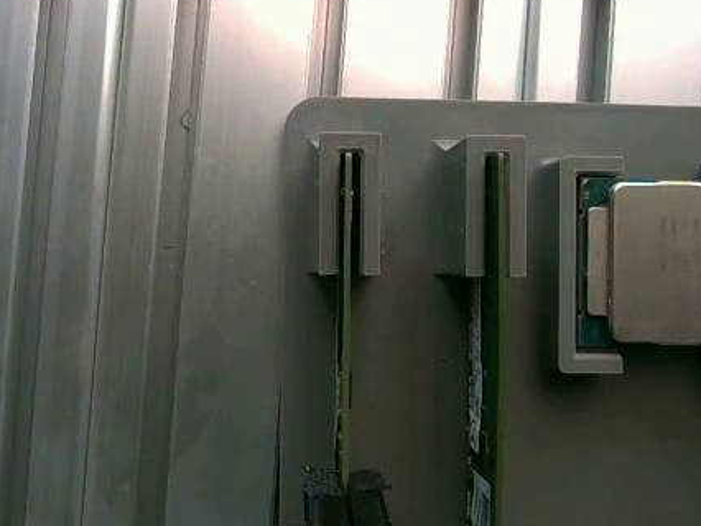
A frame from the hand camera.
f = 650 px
What's the distance from my viewpoint to the small grey bracket at 328,206 in cm? Round it. Return JSON. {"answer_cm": 16}
need distance the small grey bracket at 328,206 to the grey holder at 415,378
Use cm. Round it. Return JSON. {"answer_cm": 6}
Let me know the depth of the grey holder at 415,378. Use cm. Round it. Return JSON. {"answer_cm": 18}
Work out how far the spot at pixel 616,124 is from the camera's viewpoint. Use cm. Round it. Return JSON. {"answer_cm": 19}
What's the distance to the square silver processor at 677,263 from the camera position in cm? Round it. Return JSON. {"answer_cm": 18}
Distance of the spot at pixel 74,227 from the lens in cm? Round it. Return JSON. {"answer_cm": 18}
